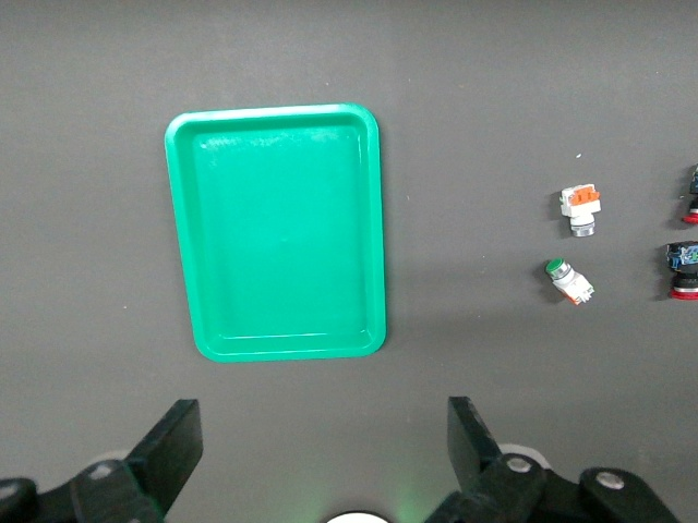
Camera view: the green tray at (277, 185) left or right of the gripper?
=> Left
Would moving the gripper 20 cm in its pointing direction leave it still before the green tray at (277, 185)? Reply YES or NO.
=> YES
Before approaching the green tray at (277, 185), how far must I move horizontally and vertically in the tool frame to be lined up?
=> 8.8 cm left / 13.3 cm up
